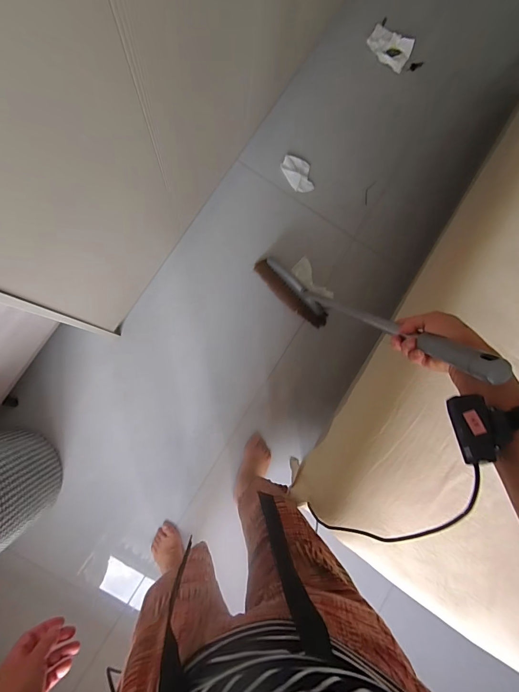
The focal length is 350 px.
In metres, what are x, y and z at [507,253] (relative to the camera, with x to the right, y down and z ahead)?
(0.569, -0.212, 0.800)

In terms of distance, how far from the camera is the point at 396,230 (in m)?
1.369

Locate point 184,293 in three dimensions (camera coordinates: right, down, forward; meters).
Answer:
(-0.259, -0.181, 1.206)

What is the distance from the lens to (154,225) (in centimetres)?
103.5

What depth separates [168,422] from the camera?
1220 mm

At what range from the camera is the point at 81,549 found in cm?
124.3

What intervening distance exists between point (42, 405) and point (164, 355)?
438 millimetres

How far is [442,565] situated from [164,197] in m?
1.155

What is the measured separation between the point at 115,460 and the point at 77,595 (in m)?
0.468

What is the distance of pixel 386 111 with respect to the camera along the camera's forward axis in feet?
4.836

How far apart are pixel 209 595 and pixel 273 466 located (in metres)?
0.619

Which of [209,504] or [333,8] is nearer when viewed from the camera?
[209,504]

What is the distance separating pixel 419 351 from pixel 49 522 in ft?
4.476

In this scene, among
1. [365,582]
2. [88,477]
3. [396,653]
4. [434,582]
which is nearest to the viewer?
[396,653]

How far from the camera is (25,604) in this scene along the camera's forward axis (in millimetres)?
1163

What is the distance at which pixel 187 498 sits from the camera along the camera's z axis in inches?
46.55

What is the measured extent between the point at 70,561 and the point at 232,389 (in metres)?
0.838

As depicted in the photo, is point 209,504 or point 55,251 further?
point 209,504

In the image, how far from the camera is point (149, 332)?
47.57 inches

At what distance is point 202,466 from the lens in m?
1.189

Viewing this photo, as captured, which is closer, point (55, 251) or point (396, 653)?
point (396, 653)

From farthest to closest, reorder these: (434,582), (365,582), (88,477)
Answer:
(88,477) > (365,582) > (434,582)

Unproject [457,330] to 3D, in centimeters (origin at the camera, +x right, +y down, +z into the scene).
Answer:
(25.4, -1.9, 44.8)
